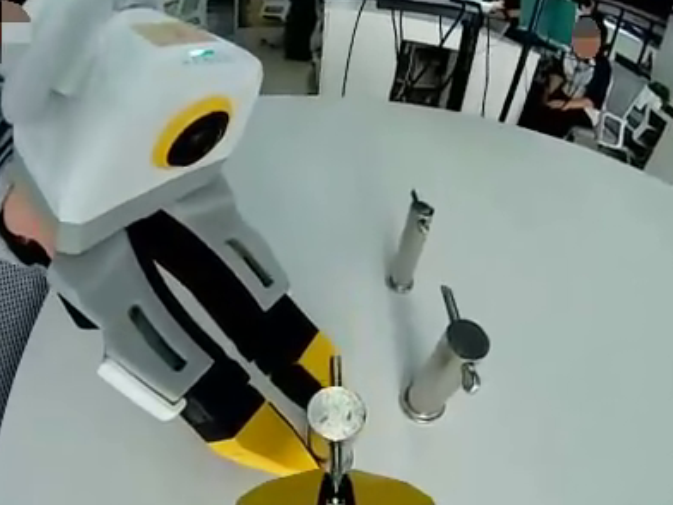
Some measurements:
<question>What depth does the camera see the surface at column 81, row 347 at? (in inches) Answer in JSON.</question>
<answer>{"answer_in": 7}</answer>
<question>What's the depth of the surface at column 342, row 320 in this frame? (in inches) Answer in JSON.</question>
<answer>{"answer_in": 8}</answer>
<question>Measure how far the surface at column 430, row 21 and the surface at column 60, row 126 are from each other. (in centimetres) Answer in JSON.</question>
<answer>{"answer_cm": 198}</answer>
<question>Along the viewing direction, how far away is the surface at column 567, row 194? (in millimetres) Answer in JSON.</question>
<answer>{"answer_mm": 372}</answer>
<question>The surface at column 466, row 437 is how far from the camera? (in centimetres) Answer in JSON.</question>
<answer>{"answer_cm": 17}</answer>
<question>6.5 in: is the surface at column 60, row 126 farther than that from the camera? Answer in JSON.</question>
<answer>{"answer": false}</answer>
